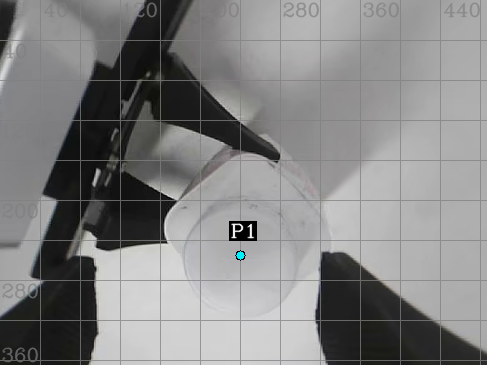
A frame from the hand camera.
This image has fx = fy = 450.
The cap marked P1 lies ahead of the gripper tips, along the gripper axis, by 3.5 cm.
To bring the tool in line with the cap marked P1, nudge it right.
